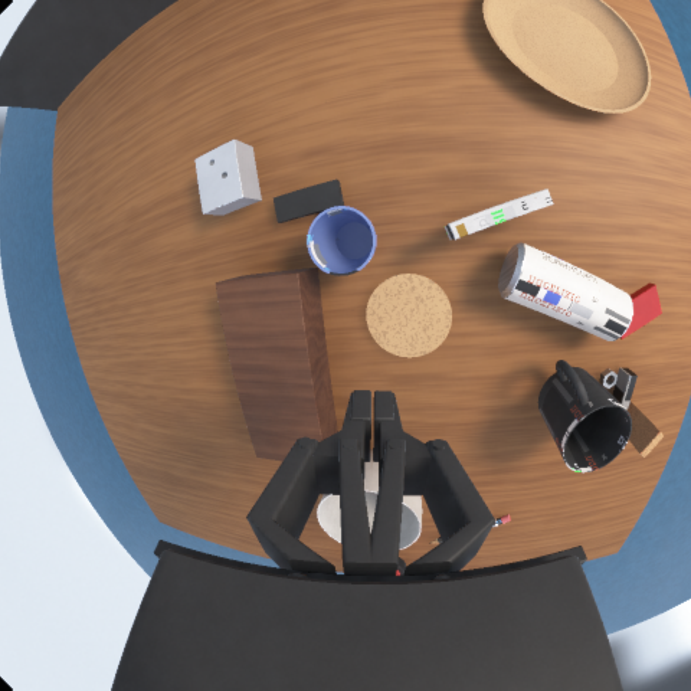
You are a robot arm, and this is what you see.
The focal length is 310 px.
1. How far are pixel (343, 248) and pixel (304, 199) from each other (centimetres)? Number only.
6.4
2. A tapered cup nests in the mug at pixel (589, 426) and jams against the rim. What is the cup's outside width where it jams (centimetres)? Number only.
7.4
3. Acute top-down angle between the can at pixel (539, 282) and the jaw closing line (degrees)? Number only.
14
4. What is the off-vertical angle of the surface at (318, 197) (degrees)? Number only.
90
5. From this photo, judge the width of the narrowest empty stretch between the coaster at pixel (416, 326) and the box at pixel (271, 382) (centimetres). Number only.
4.7
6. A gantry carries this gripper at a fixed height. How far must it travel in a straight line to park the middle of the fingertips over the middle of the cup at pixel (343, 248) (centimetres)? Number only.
8.9
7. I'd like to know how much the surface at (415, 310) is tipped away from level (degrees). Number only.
0
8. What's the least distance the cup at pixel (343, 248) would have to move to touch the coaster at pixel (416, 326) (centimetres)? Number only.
2.9
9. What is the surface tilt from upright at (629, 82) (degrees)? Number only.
61
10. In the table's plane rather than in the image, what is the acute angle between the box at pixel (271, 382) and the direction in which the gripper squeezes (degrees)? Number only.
85
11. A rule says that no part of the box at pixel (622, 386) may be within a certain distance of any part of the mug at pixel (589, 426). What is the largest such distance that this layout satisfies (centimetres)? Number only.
2.9
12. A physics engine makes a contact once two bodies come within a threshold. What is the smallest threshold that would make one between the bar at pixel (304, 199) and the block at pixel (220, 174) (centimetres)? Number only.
1.9
